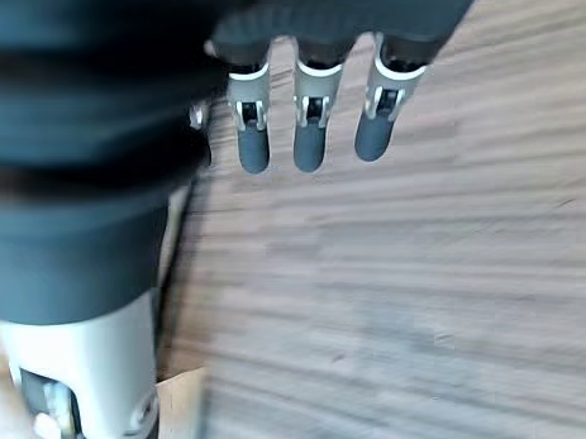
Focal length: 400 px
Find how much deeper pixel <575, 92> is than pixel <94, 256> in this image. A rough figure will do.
63 cm

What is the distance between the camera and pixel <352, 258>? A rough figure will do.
75 cm

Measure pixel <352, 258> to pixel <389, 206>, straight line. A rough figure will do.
11 cm

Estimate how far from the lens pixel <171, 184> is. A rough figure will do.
7 cm

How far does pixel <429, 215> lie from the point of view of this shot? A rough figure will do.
72 cm

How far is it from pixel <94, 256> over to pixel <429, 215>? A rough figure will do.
71 cm

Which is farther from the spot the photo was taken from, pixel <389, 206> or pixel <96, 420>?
pixel <389, 206>

